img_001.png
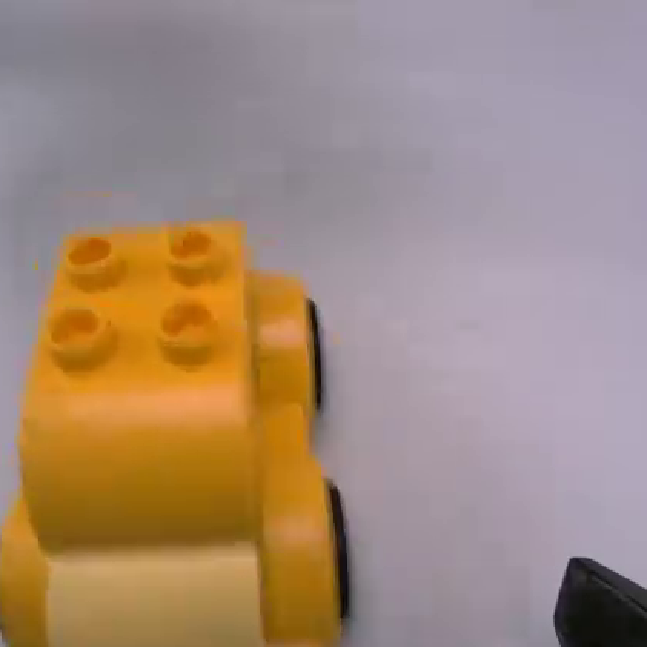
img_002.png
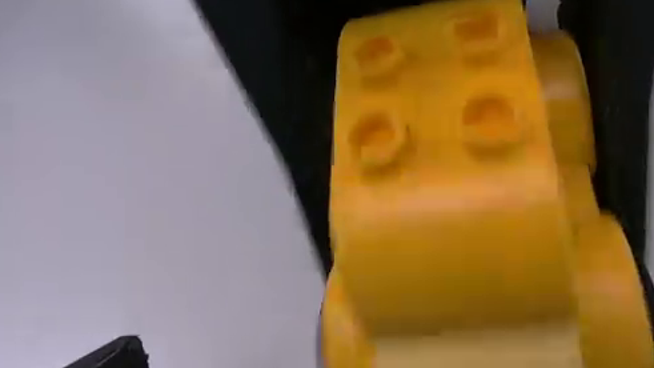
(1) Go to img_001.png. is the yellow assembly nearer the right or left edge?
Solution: left
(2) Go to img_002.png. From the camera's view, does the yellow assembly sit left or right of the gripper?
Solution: right
